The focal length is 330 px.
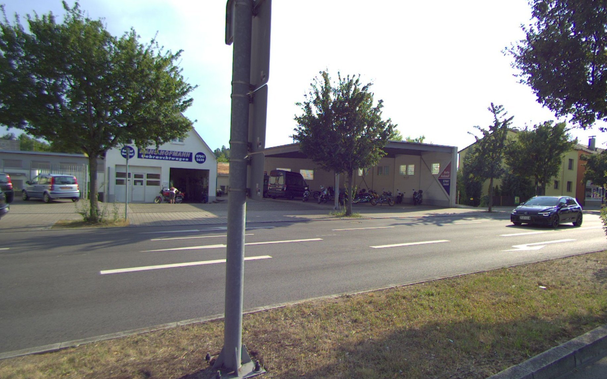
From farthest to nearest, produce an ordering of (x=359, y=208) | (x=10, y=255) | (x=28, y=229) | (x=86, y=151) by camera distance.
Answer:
(x=359, y=208), (x=86, y=151), (x=28, y=229), (x=10, y=255)

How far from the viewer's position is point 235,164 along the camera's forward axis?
241 centimetres

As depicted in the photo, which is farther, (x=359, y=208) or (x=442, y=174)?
(x=442, y=174)

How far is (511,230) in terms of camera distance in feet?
40.6

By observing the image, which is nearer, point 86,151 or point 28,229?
point 28,229

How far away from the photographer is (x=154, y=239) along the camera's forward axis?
9.04 m

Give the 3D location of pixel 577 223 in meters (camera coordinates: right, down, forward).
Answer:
(13.44, 1.60, 15.73)

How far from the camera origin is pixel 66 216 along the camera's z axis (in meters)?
13.6

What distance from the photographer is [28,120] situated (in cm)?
1284

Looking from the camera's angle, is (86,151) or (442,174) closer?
(86,151)

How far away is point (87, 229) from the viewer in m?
11.0

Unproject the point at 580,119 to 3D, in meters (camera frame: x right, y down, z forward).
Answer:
(5.94, -1.46, 6.89)

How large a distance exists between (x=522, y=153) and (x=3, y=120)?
1341 inches

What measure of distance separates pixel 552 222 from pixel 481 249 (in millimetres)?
9972

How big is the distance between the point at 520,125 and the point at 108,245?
32532mm

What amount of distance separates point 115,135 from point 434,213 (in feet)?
58.1

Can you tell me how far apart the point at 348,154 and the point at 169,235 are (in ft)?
35.8

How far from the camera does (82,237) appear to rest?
926 cm

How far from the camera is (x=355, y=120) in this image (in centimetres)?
1729

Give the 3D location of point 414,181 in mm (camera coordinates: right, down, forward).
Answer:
(11286, -800, 32822)

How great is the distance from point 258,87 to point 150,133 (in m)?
13.5

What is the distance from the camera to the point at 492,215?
19.7 meters

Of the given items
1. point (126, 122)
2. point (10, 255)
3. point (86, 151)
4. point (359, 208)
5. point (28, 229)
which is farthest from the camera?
point (359, 208)
